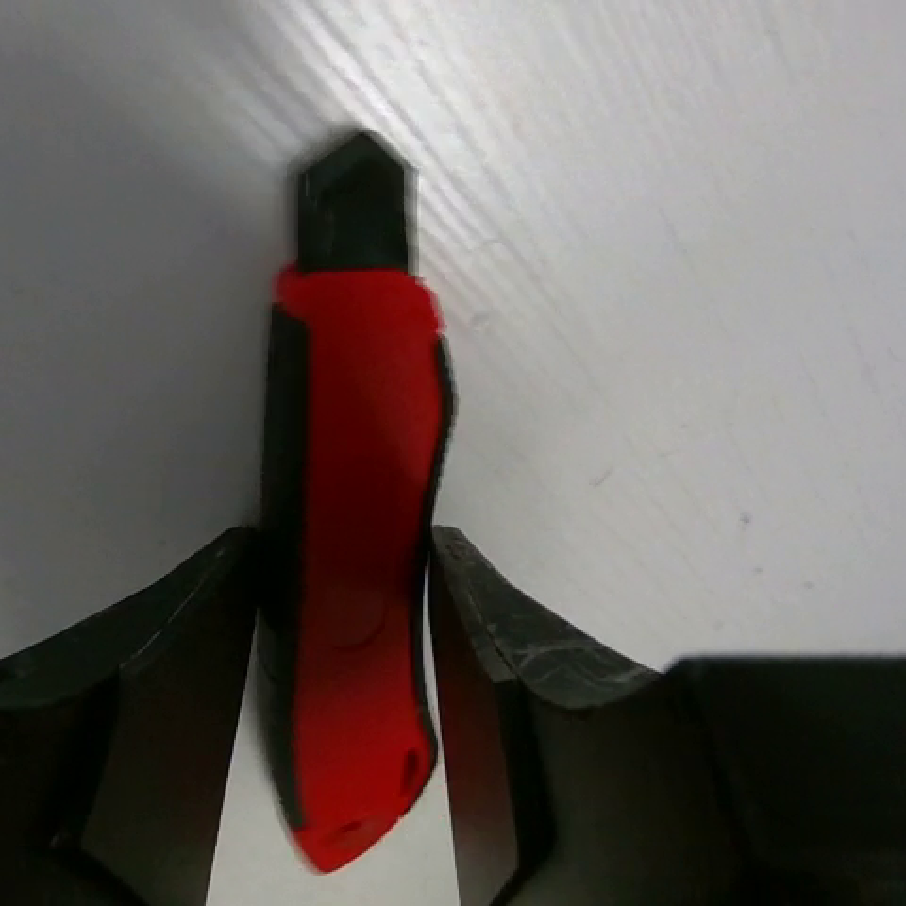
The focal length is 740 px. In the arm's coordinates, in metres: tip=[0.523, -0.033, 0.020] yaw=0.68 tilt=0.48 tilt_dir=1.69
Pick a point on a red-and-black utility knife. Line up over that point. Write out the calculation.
Red-and-black utility knife: pixel (350, 569)
Spot straight below the gripper: (336, 543)
Gap right in the image ≈ -0.001 m
Gap up in the image ≈ 0.005 m (measured in the arm's xy plane; from this camera angle, the point appears below the landing spot)
Image right, in the arm's axes = (cos(yaw), sin(yaw)) = (cos(0.68), sin(0.68)) = (0.778, 0.629)
Image up, in the arm's axes = (-sin(yaw), cos(yaw)) = (-0.629, 0.778)
Move = gap right × image right + gap up × image up = -0.001 × (0.778, 0.629) + 0.005 × (-0.629, 0.778) = (-0.004, 0.003) m
Goal = tip + move = (0.523, -0.033) + (-0.004, 0.003) = (0.519, -0.030) m
Length of the move = √((-0.004)² + 0.003²) = 0.005 m
Already lined up (within 0.02 m)? 0.005 < 0.02, so yes
